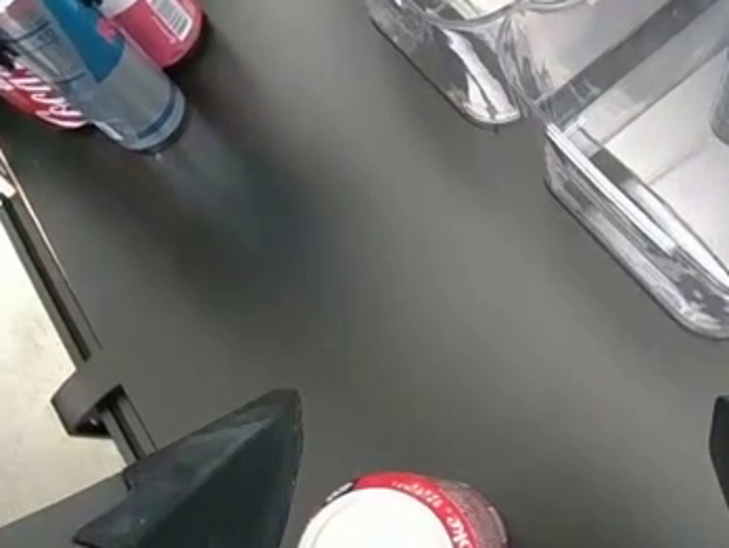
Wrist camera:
> For the log: distance between pixel (170, 183) and pixel (489, 143)?
Options: 20.5 centimetres | 38.9 centimetres
20.5 centimetres
> Give the depth of pixel (172, 321) relative to the camera.
Options: 66.0 centimetres | 41.9 centimetres
41.9 centimetres
> Quick one: depth of pixel (13, 149)?
Options: 17.2 centimetres | 29.3 centimetres | 10.1 centimetres | 49.9 centimetres
49.9 centimetres
